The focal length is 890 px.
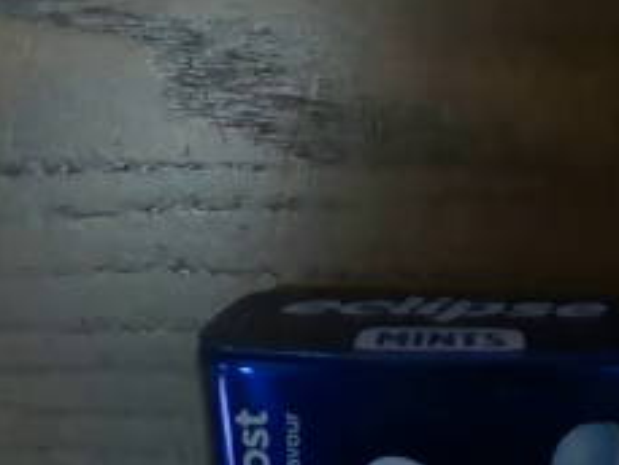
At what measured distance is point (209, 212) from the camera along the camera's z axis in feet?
0.304

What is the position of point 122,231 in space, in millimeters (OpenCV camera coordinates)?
(-18, 0, 95)

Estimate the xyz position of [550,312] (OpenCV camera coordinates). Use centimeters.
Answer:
(2.1, 0.7, 7.7)

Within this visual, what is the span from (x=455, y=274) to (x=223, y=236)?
0.078 ft

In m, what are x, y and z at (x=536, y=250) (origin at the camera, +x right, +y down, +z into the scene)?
(0.022, 0.002, 0.086)

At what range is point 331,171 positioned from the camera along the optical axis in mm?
90

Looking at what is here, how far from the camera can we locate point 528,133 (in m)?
0.085

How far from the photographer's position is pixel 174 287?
9.4 cm

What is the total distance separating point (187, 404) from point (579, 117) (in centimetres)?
5.0

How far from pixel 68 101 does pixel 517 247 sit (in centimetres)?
4.6

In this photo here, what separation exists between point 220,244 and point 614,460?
0.047 metres

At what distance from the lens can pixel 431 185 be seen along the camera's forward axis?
0.087 m

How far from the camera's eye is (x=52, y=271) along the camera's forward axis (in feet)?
0.318

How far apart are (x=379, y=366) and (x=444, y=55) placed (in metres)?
0.035

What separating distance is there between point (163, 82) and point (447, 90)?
28 millimetres

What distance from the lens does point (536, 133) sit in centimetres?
8.5

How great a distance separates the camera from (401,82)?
87mm

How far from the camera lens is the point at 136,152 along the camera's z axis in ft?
0.306
